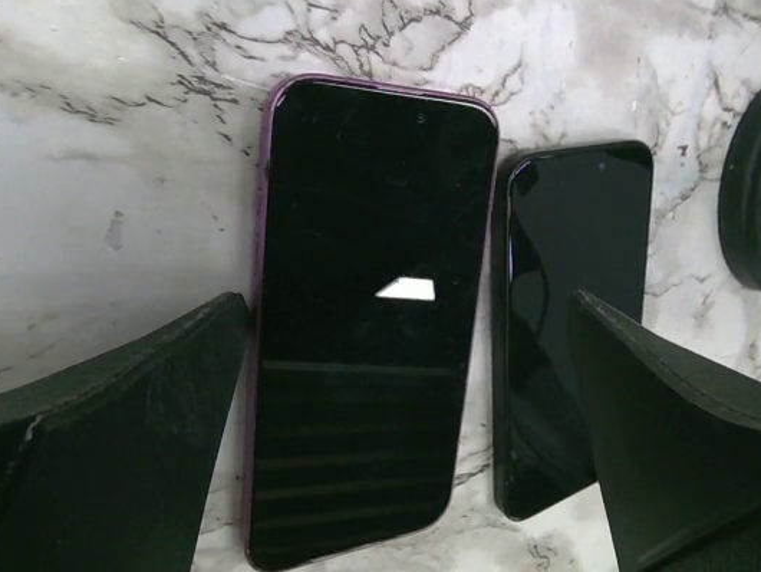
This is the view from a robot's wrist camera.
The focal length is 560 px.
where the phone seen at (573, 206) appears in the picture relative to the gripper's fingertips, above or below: above
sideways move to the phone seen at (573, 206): 5.7 cm right
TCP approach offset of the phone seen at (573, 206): 5.4 cm
